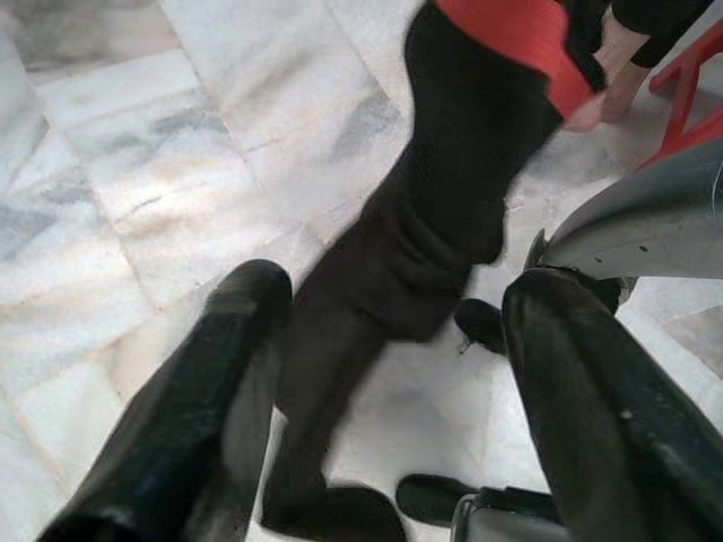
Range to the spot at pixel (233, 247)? I'd say 804 millimetres.
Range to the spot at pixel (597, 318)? I'd say 78 millimetres.
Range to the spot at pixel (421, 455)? I'd say 695 millimetres.
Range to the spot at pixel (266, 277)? I'd say 96 millimetres.
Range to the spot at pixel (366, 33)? I'd say 951 millimetres.
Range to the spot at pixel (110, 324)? I'd say 758 millimetres.
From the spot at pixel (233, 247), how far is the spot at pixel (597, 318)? Straight line: 775 millimetres.
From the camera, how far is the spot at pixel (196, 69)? 910 millimetres or so.
